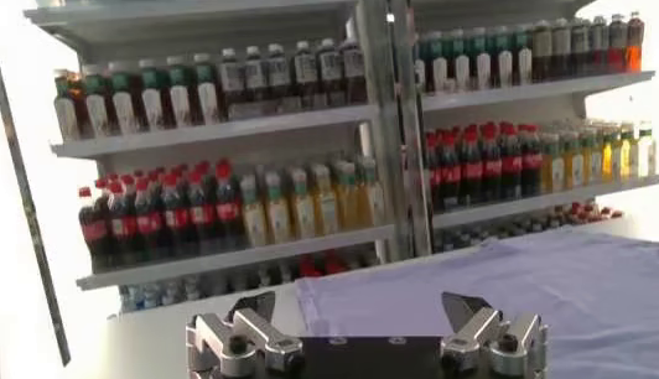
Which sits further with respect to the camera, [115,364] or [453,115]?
[453,115]

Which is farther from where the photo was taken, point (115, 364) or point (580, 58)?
point (580, 58)

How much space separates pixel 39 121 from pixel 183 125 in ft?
3.443

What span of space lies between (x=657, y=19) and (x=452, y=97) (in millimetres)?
1257

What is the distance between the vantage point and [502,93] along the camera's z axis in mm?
827

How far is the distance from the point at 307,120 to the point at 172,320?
42.3 cm

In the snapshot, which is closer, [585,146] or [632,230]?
[632,230]

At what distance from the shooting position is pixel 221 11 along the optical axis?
0.746m

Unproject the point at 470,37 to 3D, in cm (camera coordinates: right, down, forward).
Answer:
(28.9, -31.1, 84.3)

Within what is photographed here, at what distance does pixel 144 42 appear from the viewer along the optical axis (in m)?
0.862

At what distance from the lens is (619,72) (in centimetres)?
92.4

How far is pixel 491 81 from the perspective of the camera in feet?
2.863

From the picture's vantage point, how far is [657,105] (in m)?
1.545

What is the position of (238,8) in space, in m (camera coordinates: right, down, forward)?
(-0.165, -0.327, 0.746)

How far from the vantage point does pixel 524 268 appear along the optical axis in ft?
1.577

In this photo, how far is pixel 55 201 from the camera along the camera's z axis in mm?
1525

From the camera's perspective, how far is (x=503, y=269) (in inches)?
19.18

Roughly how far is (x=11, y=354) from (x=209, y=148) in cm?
154.4

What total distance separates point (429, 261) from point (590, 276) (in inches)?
7.10

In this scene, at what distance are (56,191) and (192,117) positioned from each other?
1085 mm

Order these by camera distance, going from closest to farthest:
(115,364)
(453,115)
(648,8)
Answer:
1. (115,364)
2. (453,115)
3. (648,8)

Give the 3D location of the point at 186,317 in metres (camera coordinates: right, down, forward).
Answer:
(-0.162, 0.145, 0.460)

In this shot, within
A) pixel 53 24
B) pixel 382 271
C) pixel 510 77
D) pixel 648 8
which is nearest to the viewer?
pixel 382 271
